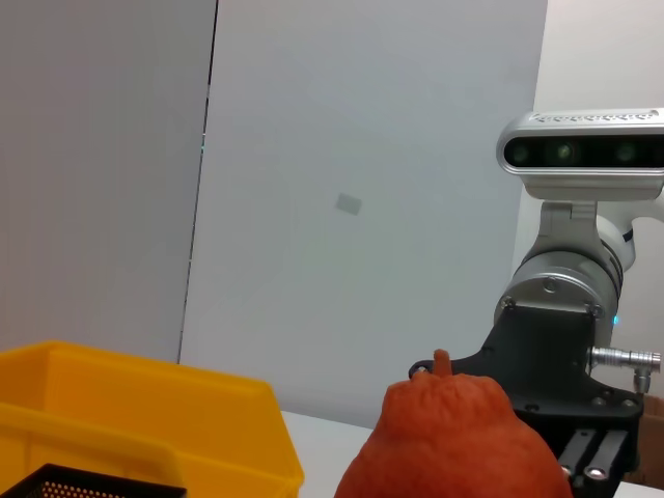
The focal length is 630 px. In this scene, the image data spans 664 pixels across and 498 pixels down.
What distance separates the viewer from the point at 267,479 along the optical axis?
44.4cm

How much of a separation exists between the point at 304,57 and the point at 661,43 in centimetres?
146.6

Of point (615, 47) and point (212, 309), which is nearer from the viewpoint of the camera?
point (212, 309)

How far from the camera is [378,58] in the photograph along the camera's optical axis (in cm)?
77.4

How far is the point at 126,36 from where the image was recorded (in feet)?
2.057

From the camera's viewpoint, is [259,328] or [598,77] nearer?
[259,328]

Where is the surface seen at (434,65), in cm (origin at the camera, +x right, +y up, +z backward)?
(13.1, 22.4, -76.2)

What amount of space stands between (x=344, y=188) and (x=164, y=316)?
276 mm

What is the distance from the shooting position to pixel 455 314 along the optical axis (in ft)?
2.526

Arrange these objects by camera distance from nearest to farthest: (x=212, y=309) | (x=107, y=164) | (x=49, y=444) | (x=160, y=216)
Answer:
(x=49, y=444)
(x=107, y=164)
(x=160, y=216)
(x=212, y=309)

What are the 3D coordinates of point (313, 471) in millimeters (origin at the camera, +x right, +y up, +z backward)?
(-10, -213, -614)

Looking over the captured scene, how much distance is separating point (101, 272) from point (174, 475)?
1.200 ft

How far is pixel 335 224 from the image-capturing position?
2.602 feet

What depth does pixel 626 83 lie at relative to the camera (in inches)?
72.17

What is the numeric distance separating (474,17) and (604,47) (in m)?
1.309

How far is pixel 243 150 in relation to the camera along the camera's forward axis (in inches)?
31.93

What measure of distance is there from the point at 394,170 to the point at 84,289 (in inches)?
15.04

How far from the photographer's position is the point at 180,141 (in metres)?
0.761

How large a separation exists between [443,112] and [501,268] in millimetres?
200

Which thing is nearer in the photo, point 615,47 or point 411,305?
point 411,305

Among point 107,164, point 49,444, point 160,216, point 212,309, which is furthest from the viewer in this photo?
point 212,309

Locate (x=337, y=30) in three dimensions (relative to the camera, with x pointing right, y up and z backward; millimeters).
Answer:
(16, 273, -782)

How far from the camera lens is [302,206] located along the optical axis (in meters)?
0.800
